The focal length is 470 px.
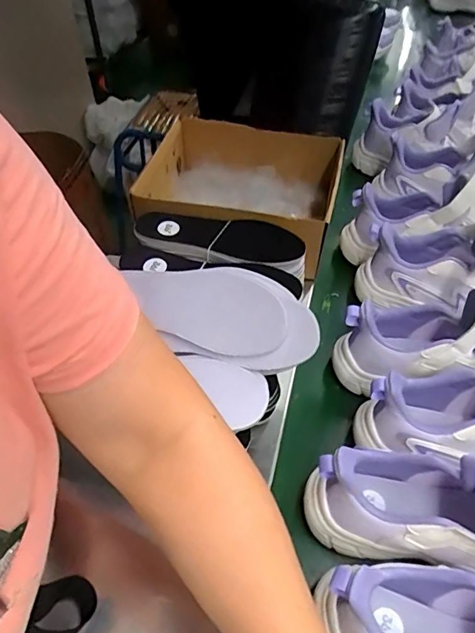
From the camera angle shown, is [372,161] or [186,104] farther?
[186,104]

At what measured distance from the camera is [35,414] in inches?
8.97

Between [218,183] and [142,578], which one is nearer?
[142,578]

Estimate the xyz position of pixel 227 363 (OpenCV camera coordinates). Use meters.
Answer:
(-0.010, 0.043, 0.431)

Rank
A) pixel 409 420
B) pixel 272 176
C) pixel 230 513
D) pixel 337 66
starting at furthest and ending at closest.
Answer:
pixel 272 176, pixel 337 66, pixel 409 420, pixel 230 513

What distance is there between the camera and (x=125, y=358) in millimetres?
251

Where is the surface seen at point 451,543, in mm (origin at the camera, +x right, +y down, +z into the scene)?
(168, 179, 367)

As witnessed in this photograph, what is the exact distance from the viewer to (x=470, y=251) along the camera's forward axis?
584 mm

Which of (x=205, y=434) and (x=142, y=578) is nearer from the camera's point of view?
(x=205, y=434)

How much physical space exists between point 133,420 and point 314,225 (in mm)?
384

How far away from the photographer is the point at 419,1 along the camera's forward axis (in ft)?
4.279

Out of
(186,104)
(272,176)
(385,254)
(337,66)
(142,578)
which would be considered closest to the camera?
(142,578)

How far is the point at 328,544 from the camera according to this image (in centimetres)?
43.8

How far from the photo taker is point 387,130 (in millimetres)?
781

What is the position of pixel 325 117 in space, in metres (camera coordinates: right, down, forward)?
(0.128, -0.291, 0.683)

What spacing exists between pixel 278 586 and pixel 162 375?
0.433ft

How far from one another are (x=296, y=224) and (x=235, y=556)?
402 millimetres

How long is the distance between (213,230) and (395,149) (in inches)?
13.59

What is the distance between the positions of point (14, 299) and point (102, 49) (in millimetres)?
2497

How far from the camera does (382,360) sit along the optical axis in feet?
1.655

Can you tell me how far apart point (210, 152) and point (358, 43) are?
26.1cm

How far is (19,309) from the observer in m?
0.201

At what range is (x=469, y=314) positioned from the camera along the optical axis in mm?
516
